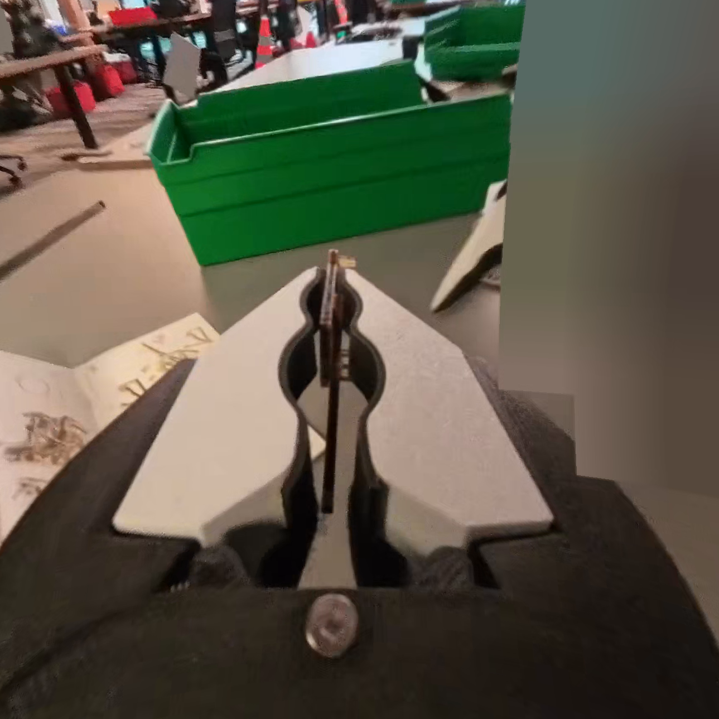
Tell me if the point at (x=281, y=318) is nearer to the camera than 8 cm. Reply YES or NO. NO
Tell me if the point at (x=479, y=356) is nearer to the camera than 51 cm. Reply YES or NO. YES
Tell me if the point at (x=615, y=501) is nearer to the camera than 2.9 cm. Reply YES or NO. NO
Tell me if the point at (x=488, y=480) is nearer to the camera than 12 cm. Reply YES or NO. YES
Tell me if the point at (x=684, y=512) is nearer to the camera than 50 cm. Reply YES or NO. YES
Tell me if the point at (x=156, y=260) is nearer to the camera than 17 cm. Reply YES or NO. NO
